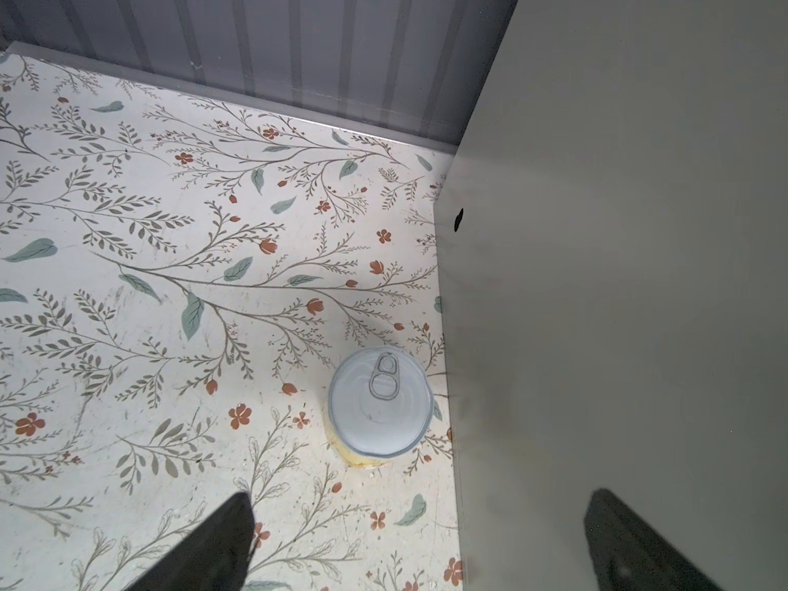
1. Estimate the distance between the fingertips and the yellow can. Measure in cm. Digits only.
15.0
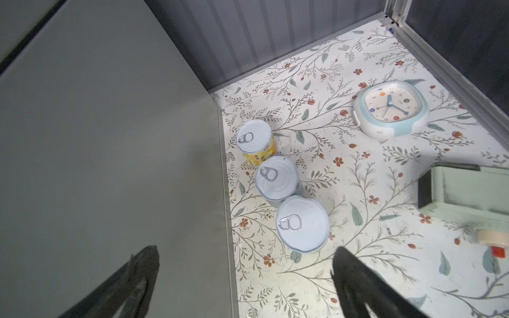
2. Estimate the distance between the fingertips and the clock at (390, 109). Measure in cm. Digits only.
35.8
